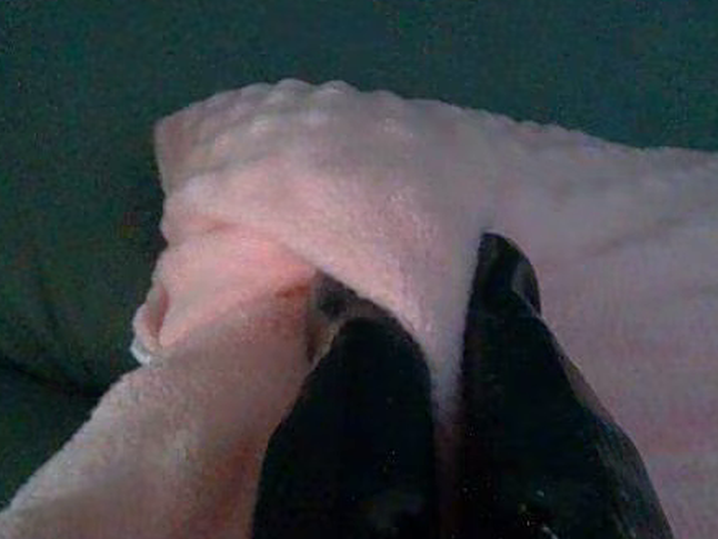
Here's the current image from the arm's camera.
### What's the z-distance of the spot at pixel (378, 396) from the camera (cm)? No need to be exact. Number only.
6

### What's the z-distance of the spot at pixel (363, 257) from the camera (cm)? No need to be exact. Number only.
8

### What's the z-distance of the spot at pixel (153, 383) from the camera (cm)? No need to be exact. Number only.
9

